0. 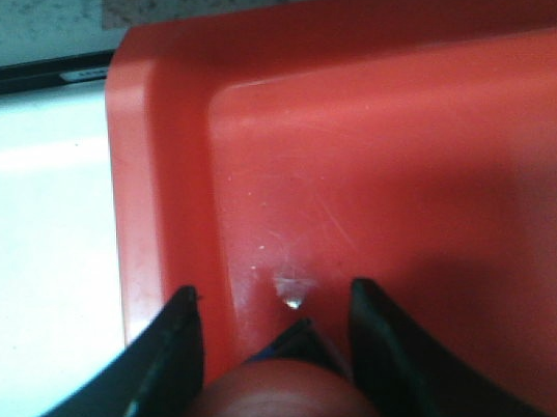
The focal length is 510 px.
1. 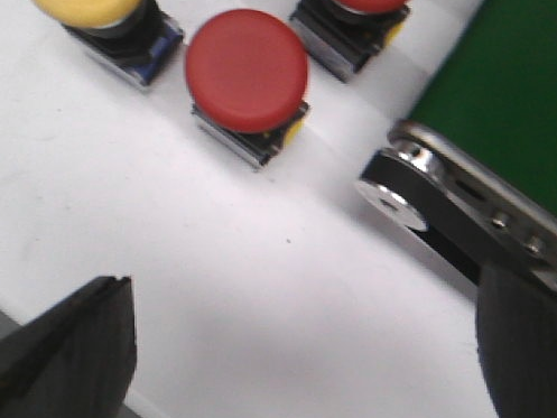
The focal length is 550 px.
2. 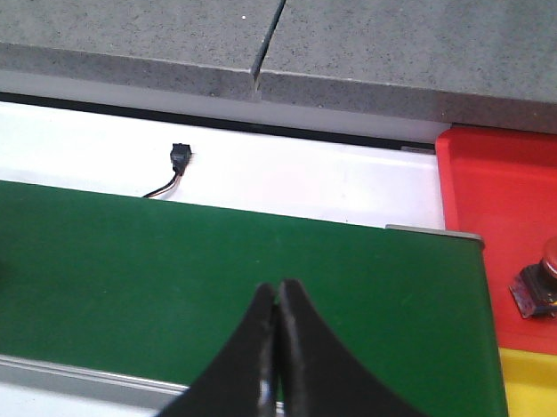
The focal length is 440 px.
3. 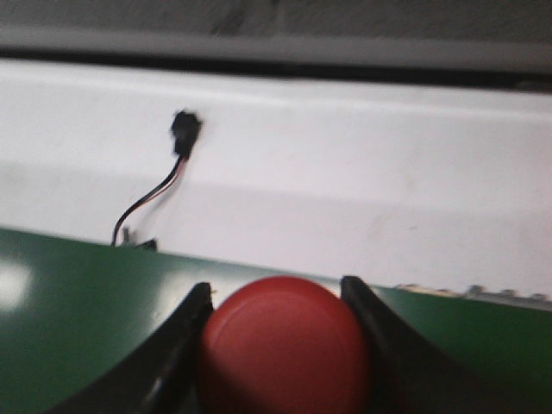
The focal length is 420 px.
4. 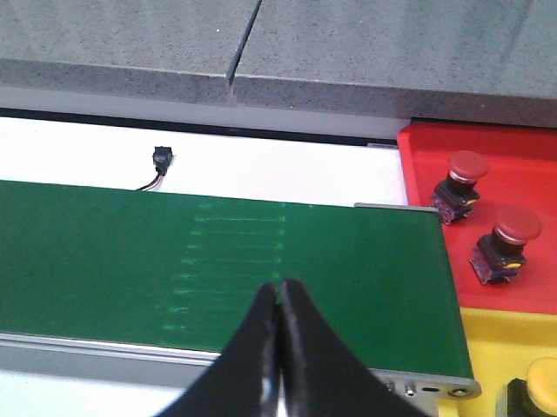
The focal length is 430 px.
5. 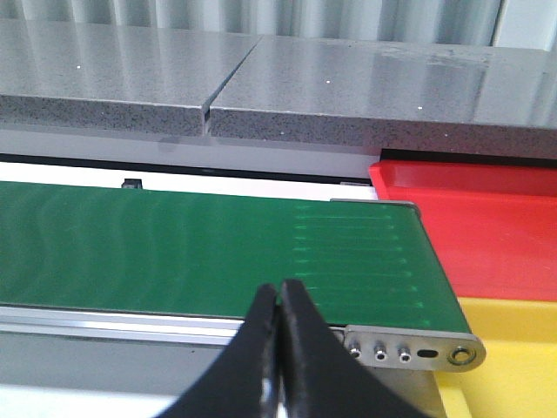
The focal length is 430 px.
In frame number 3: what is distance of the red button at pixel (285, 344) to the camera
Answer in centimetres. 8.4 centimeters
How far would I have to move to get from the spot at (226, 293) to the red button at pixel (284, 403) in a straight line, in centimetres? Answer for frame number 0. 8.1 centimeters
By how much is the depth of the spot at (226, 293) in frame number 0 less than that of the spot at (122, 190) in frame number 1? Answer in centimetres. 7.1 centimeters
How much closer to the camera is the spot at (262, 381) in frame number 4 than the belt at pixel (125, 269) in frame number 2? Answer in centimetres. 27.1 centimeters
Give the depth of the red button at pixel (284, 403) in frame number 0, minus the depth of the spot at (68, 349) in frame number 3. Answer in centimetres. -15.4 centimeters
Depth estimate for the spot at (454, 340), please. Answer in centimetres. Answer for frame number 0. 16.1 centimeters
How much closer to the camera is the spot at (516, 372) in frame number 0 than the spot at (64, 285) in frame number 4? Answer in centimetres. 17.3 centimeters
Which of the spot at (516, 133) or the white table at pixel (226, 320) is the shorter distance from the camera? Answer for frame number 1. the spot at (516, 133)
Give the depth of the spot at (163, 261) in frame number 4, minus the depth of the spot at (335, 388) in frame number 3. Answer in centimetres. 26.9 centimeters
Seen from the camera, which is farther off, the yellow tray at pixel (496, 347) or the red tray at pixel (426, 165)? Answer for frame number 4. the red tray
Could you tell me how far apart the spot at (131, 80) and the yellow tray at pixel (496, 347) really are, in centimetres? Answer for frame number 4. 47.4 centimeters
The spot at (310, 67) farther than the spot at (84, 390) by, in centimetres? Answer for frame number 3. 29.7 centimeters
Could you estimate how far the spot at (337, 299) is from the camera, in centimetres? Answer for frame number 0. 16.6 centimeters
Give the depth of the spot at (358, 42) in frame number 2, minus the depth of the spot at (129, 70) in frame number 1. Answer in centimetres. 27.8 centimeters
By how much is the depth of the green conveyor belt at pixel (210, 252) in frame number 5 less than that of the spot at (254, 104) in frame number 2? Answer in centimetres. 20.6 centimeters
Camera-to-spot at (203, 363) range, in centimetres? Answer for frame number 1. 23.3 centimeters
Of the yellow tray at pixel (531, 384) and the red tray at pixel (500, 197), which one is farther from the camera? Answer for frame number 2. the red tray
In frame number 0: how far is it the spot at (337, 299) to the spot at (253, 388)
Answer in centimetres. 7.9 centimeters
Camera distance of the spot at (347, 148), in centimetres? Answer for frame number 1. 24.5 centimeters
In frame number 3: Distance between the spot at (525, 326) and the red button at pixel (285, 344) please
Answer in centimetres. 16.4 centimeters
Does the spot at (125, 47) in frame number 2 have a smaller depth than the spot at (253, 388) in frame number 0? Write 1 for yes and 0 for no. 0
